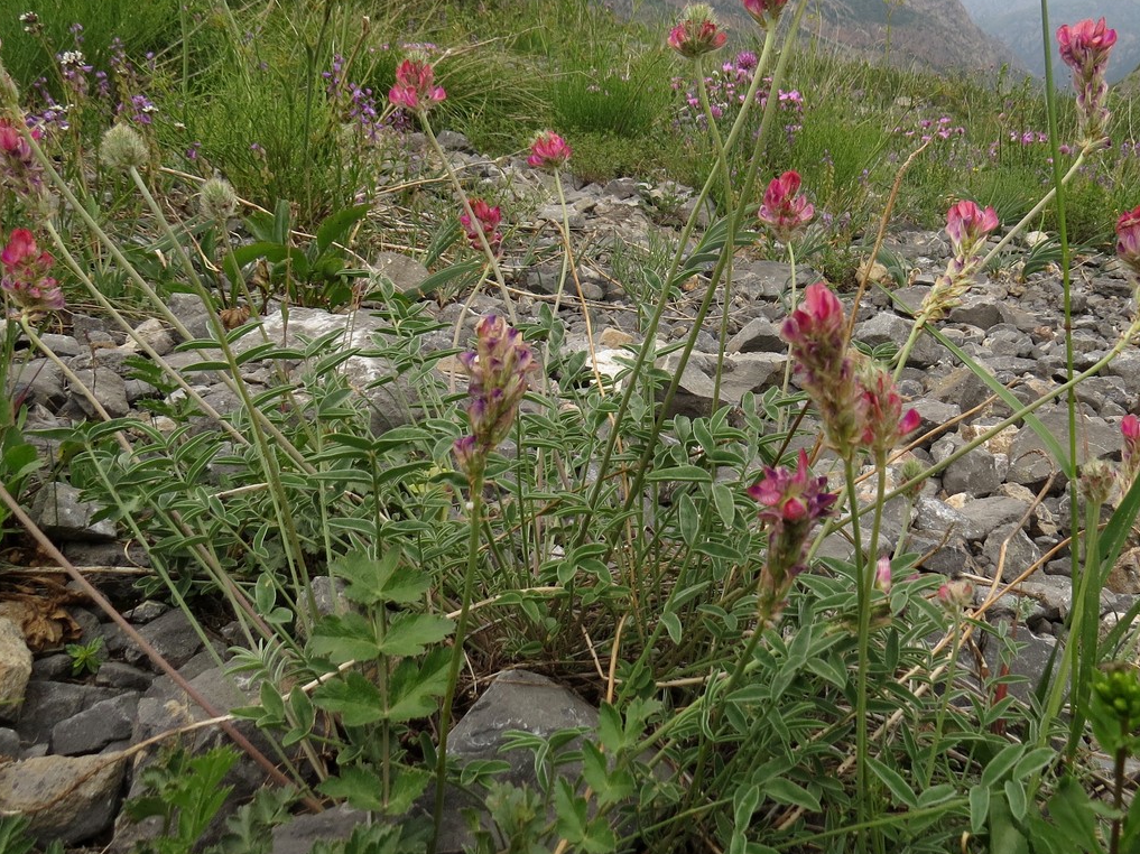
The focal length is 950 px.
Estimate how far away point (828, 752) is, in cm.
45.6
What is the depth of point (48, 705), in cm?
49.0
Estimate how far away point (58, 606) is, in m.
0.551
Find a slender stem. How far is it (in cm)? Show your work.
Pixel: (459, 640)
Edge pixels: (434, 841), (481, 455)
Apparent size = sqrt((481 - 434)**2 + (841 - 455)**2) = 389 px
Actual size ~ 14.5 cm
Distance = focal length * actual size / apparent size = 950 * 14.5 / 389 = 35.4 cm
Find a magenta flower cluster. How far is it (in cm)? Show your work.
Pixel: (843, 379)
Edge pixels: (799, 303), (888, 456)
Apparent size = sqrt((888 - 799)**2 + (456 - 303)**2) = 177 px
Actual size ~ 6.4 cm
Distance = focal length * actual size / apparent size = 950 * 6.4 / 177 = 34.4 cm
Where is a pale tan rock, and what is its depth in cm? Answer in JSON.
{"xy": [57, 794], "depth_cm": 43.0}
